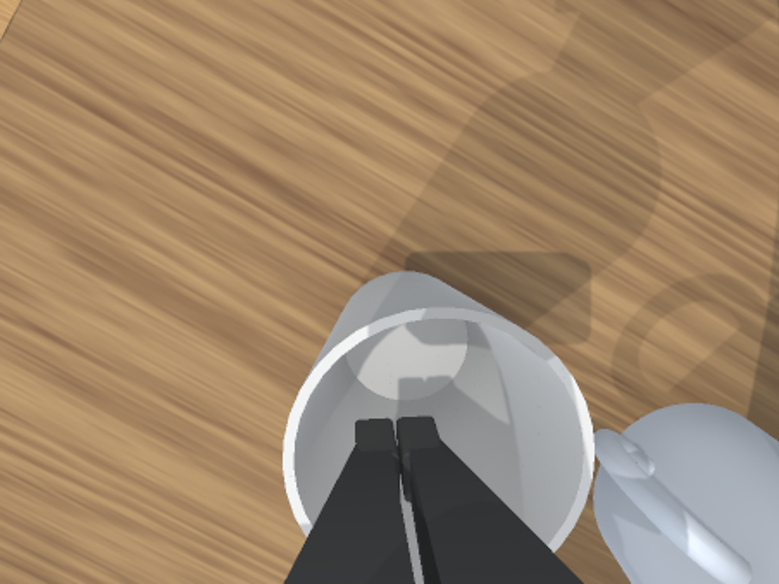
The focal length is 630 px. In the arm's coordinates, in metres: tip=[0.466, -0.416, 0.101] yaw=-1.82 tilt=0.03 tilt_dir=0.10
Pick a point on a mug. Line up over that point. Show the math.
Mug: pixel (752, 519)
Spot straight below the gripper: (376, 320)
Error right in the image ≈ 0.117 m
Error up in the image ≈ -0.050 m
Image right, in the arm's axes = (cos(yaw), sin(yaw)) = (cos(-1.82), sin(-1.82)) = (-0.247, -0.969)
Image up, in the arm's axes = (-sin(yaw), cos(yaw)) = (0.969, -0.247)
Move = error right × image right + error up × image up = 0.117 × (-0.247, -0.969) + (-0.050) × (0.969, -0.247) = (-0.077, -0.101) m
Target = tip + move = (0.466, -0.416) + (-0.077, -0.101) = (0.389, -0.517) m
Length of the move = √((-0.077)² + (-0.101)²) = 0.127 m
Already lined up (within 0.02 m)? 0.127 ≥ 0.02, so no
